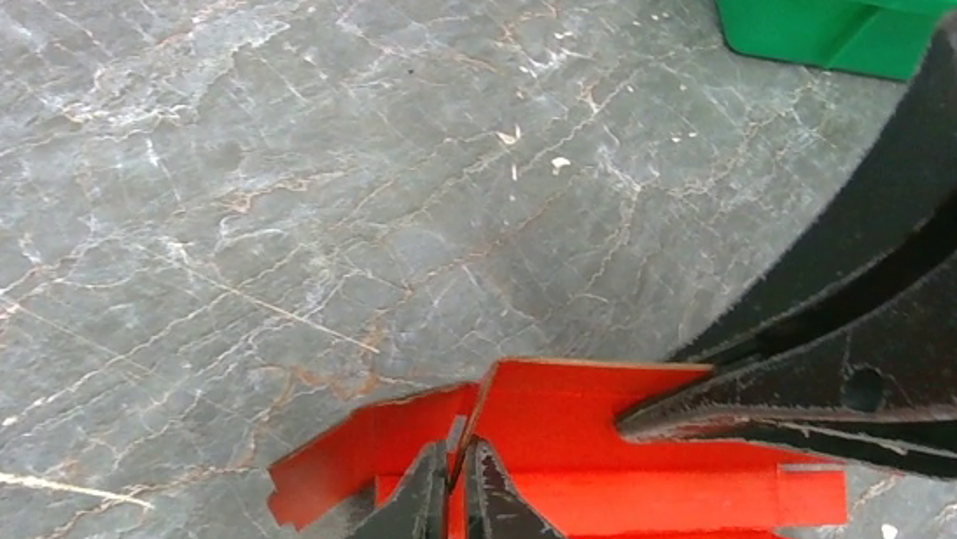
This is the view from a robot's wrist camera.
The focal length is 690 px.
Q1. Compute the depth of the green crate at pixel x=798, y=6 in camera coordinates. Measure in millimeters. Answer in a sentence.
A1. As far as I can tell, the green crate is 319 mm from the camera.

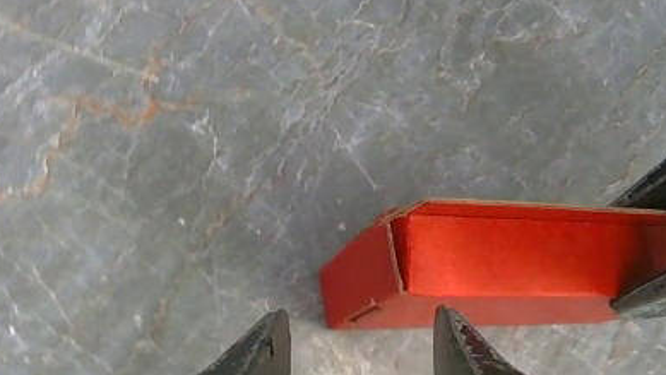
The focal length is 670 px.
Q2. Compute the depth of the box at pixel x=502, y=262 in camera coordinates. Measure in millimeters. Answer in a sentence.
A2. As far as I can tell, the box is 200 mm from the camera.

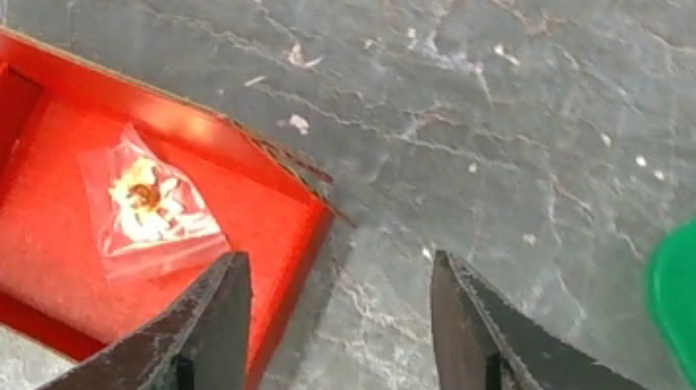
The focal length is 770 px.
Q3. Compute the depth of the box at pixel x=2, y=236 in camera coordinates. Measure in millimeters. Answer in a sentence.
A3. As far as I can tell, the box at pixel x=2, y=236 is 281 mm from the camera.

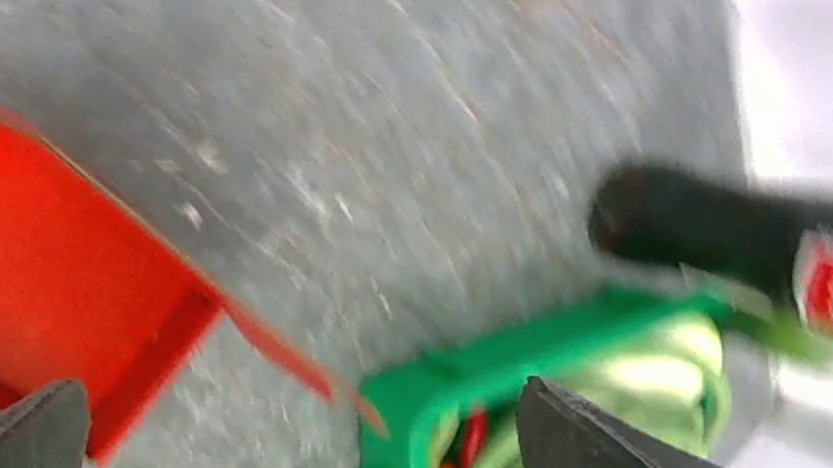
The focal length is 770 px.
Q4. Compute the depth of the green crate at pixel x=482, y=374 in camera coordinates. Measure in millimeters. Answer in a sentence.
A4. As far as I can tell, the green crate at pixel x=482, y=374 is 366 mm from the camera.

